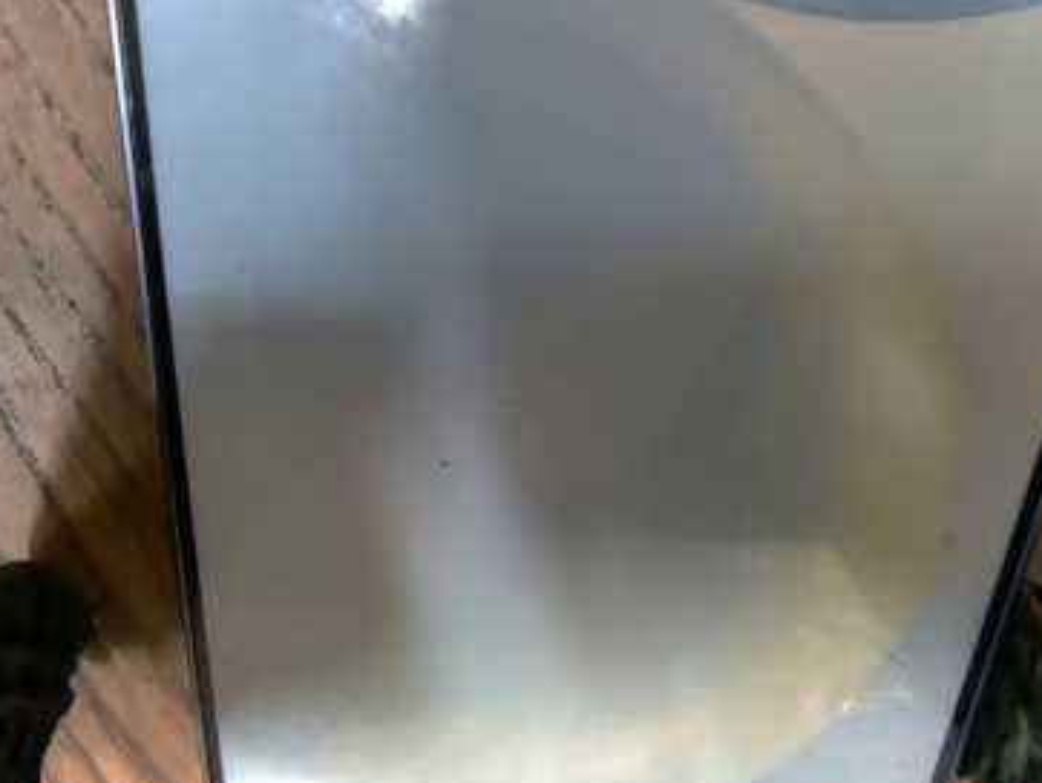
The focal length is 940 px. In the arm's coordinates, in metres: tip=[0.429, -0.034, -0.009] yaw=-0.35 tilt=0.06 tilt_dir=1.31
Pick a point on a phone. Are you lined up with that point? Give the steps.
Phone: pixel (657, 67)
Spot straight below the gripper: (514, 608)
Offset right in the image: about 0.011 m
Offset up in the image: about 0.055 m
Image right, in the arm's axes = (cos(yaw), sin(yaw)) = (cos(-0.35), sin(-0.35)) = (0.939, -0.343)
Image up, in the arm's axes = (-sin(yaw), cos(yaw)) = (0.343, 0.939)
Move = offset right * image right + offset up * image up = 0.011 * (0.939, -0.343) + 0.055 * (0.343, 0.939) = (0.029, 0.048) m
Target = tip + move = (0.429, -0.034) + (0.029, 0.048) = (0.458, 0.014) m
Length of the move = sqrt(0.029^2 + 0.048^2) = 0.056 m
Lined up (within 0.02 m)? 0.056 >= 0.02, so no
